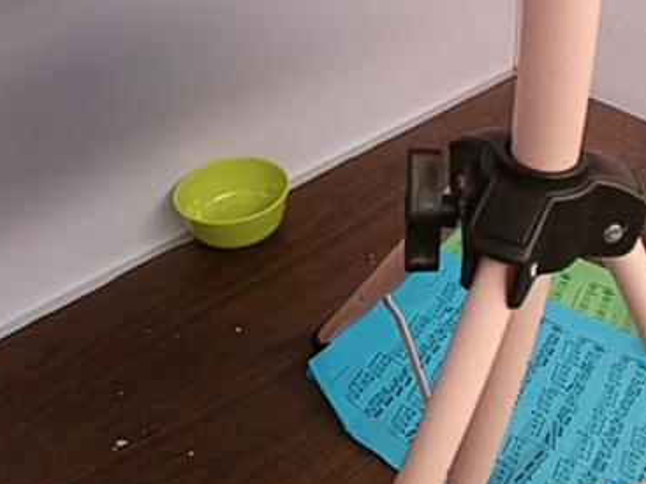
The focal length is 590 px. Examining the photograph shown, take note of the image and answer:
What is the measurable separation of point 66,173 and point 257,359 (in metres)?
0.244

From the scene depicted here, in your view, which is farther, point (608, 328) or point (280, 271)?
point (280, 271)

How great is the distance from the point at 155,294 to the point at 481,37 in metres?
0.588

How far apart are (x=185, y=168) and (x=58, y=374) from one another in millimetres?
244

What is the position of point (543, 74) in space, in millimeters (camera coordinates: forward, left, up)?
(132, -54, 39)

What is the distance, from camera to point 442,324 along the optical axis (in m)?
0.480

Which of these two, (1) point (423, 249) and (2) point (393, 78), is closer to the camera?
(1) point (423, 249)

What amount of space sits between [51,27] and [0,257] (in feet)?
0.715

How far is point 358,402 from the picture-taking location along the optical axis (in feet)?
1.399

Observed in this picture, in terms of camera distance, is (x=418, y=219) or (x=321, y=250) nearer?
(x=418, y=219)

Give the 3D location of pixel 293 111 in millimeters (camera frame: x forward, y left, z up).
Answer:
(647, 32, 145)

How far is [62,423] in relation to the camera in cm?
41.9

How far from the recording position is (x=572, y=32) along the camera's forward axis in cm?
12.4

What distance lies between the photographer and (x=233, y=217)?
0.594 meters

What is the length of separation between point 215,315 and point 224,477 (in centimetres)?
15.9

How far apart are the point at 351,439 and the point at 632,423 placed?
0.211 m

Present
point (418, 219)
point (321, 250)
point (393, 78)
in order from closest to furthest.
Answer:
point (418, 219), point (321, 250), point (393, 78)

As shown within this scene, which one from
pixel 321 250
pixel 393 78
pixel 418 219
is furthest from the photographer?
pixel 393 78

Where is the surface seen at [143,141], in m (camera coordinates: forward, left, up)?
(0.543, 0.171, 0.096)

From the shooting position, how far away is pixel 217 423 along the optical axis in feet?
1.376

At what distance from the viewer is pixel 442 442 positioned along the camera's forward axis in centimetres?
15.8

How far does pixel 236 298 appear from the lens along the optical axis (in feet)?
1.713

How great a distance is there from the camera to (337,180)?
0.658m
